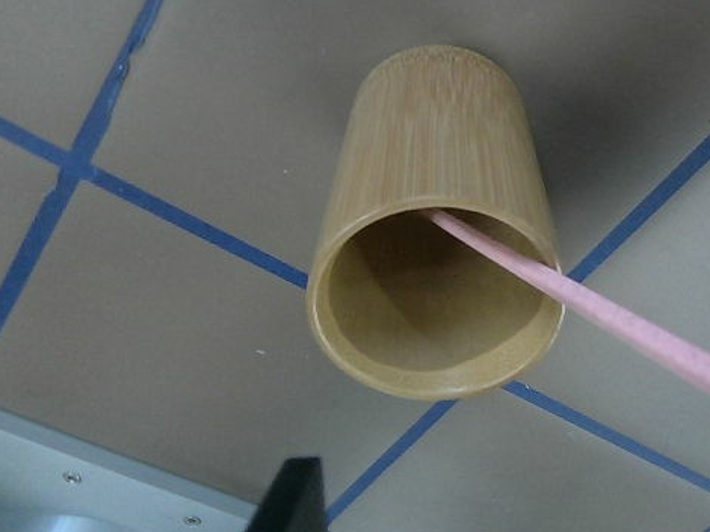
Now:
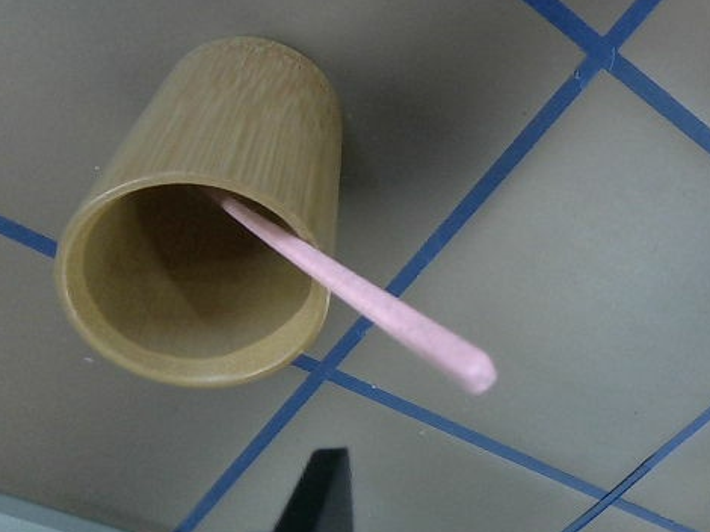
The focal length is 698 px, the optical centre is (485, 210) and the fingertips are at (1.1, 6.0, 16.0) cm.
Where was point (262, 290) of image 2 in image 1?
[468, 300]
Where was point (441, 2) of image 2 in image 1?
[637, 7]
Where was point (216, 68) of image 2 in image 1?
[427, 81]
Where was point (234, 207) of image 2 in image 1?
[450, 222]
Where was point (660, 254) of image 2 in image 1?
out of view
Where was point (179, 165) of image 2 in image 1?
[436, 189]
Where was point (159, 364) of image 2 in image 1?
[388, 377]
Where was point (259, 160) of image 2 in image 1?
[502, 181]
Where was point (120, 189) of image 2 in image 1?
[379, 213]
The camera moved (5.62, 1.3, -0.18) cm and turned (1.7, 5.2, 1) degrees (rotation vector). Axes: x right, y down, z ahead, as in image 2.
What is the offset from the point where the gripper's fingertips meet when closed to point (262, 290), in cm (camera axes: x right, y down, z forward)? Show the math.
In image 1: (468, 300)
Lens distortion: small
Corrected for the turn = (468, 300) rotated by (-1.7, -5.2, -1) degrees = (406, 323)
Disparity in x = 406 - 262 = 144 px
Pixels from centre = 406 - 485 = -79 px
Depth = (focal length · move right - pixels from centre · move ahead) / disparity = (698 · 5.62 - (-79) · (-0.18)) / 144 = (3922.76 - 14.22) / 144 = 3908.54 / 144 = 27.1 cm
Right of the camera = (x - centre x) · depth / focal length = (262 - 485) · 27.1 / 698 = -8.7 cm
Down from the camera = (y - centre y) · depth / focal length = (290 - 210) · 27.1 / 698 = 3.1 cm
Offset = (right, down, depth) - fingertips = (-8.7, 3.1, 27.1) - (1.1, 6.0, 16.0) = (-9.8, -2.9, 11.1) cm
Between the fingers? no
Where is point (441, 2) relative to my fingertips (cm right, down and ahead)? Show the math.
In image 1: (637, 7)
Lens distortion: small
Corrected for the turn = (637, 7) rotated by (-1.7, -5.2, -1) degrees = (568, 30)
Disparity in x = 568 - 441 = 127 px
Pixels from centre = 568 - 485 = 83 px
Depth = (focal length · move right - pixels from centre · move ahead) / disparity = (698 · 5.62 - 83 · (-0.18)) / 127 = (3922.76 - (-14.94)) / 127 = 3937.7 / 127 = 31.0 cm
Right of the camera = (x - centre x) · depth / focal length = (441 - 485) · 31.0 / 698 = -2.0 cm
Down from the camera = (y - centre y) · depth / focal length = (2 - 210) · 31.0 / 698 = -9.2 cm
Offset = (right, down, depth) - fingertips = (-2.0, -9.2, 31.0) - (1.1, 6.0, 16.0) = (-3.1, -15.2, 15.0) cm
Between the fingers? no
